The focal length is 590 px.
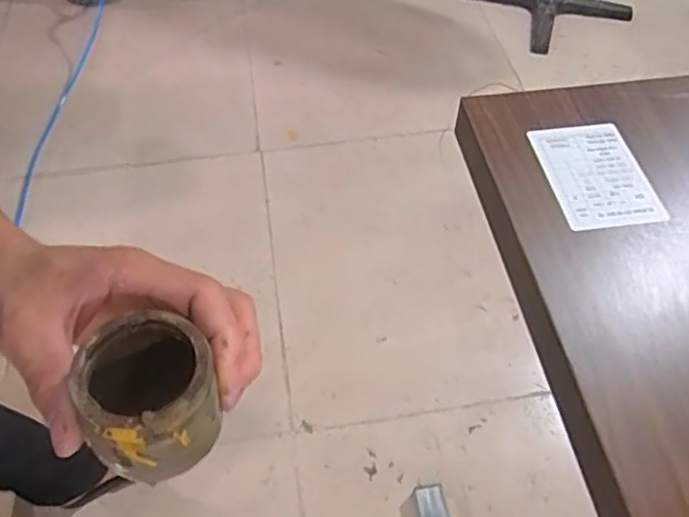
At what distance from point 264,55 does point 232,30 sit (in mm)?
206

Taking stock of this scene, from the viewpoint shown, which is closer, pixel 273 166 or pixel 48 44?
pixel 273 166

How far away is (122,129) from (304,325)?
0.948 metres

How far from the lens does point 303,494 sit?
1.143 meters

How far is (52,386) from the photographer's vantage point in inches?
9.64

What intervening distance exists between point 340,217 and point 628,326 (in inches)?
47.44

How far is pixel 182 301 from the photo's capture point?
0.267 m

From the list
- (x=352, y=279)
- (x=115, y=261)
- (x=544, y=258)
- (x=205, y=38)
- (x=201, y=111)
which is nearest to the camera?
(x=115, y=261)

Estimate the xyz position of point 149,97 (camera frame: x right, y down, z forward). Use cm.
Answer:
(-63.4, -52.5, 192.6)

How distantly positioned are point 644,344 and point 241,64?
1728 mm

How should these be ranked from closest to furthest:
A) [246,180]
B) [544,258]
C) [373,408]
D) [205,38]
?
[544,258] < [373,408] < [246,180] < [205,38]

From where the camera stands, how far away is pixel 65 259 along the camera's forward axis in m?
0.280

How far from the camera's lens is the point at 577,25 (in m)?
2.044

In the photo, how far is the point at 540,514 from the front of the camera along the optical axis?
1085mm

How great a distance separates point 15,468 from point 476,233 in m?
1.049

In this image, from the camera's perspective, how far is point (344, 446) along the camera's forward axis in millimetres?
1191

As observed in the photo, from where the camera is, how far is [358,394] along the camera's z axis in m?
1.248

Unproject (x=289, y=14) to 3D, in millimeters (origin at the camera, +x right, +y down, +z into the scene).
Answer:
(-185, -817, 1983)

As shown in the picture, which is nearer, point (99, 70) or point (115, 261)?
point (115, 261)

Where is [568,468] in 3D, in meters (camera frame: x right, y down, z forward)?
(0.429, 0.402, 1.131)

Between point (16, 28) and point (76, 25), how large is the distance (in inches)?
9.23

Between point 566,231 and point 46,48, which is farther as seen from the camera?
point 46,48

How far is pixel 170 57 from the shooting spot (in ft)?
6.609
